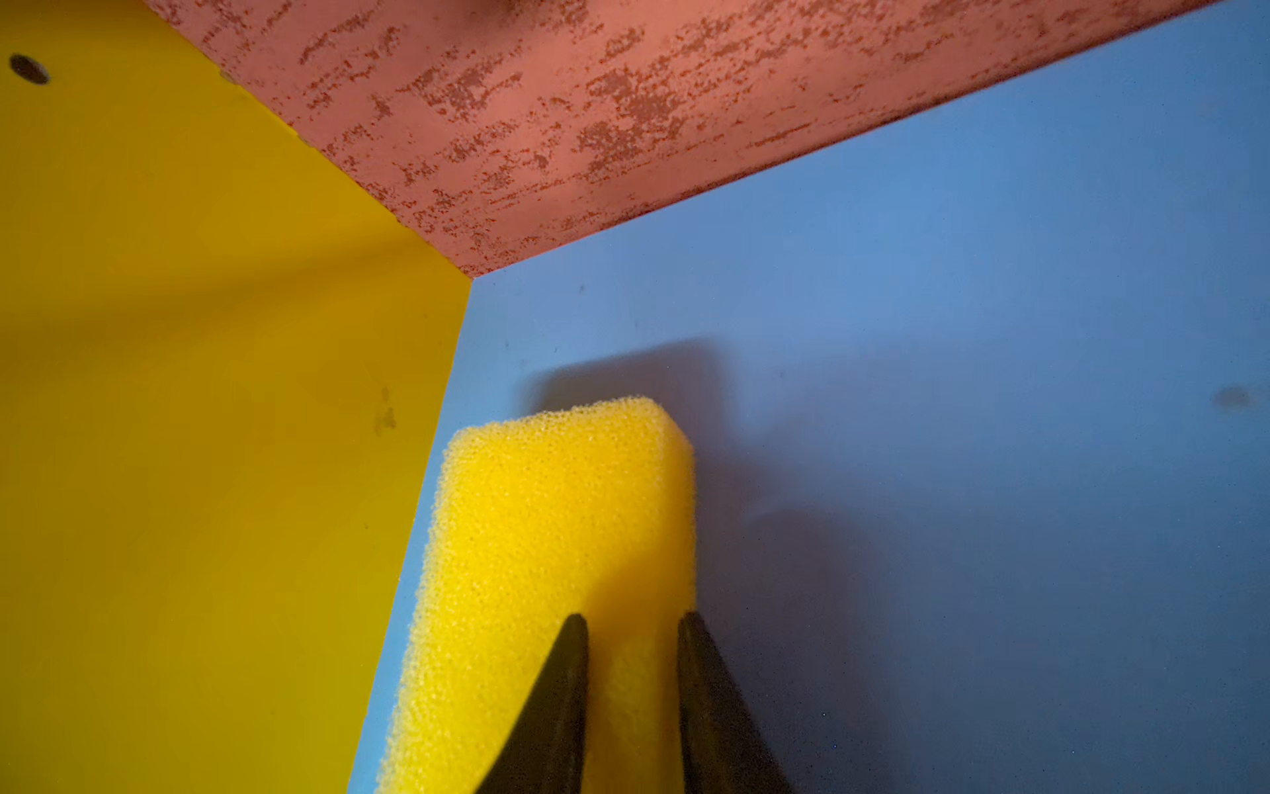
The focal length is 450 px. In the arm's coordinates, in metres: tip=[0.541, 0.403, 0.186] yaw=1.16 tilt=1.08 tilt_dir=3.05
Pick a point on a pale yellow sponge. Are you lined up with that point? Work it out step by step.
Pale yellow sponge: at (562, 519)
Where the gripper would land if it went straight down: (621, 640)
Gap right in the image ≈ -0.008 m
Gap up in the image ≈ 0.023 m
Image right, in the arm's axes = (cos(yaw), sin(yaw)) = (cos(1.16), sin(1.16)) = (0.399, 0.917)
Image up, in the arm's axes = (-sin(yaw), cos(yaw)) = (-0.917, 0.399)
Move = gap right × image right + gap up × image up = -0.008 × (0.399, 0.917) + 0.023 × (-0.917, 0.399) = (-0.024, 0.002) m
Goal = tip + move = (0.541, 0.403) + (-0.024, 0.002) = (0.517, 0.405) m
Length of the move = √((-0.024)² + 0.002²) = 0.024 m
Lined up (within 0.02 m)? 0.024 ≥ 0.02, so no
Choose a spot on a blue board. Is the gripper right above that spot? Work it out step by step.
Blue board: at (946, 332)
Where the gripper would land if it went straight down: (621, 640)
Gap right in the image ≈ 0.078 m
Gap up in the image ≈ 0.059 m
Image right, in the arm's axes = (cos(yaw), sin(yaw)) = (cos(1.16), sin(1.16)) = (0.399, 0.917)
Image up, in the arm's axes = (-sin(yaw), cos(yaw)) = (-0.917, 0.399)
Move = gap right × image right + gap up × image up = 0.078 × (0.399, 0.917) + 0.059 × (-0.917, 0.399) = (-0.023, 0.095) m
Goal = tip + move = (0.541, 0.403) + (-0.023, 0.095) = (0.518, 0.498) m
Length of the move = √((-0.023)² + 0.095²) = 0.098 m
Lined up (within 0.02 m)? 0.098 ≥ 0.02, so no
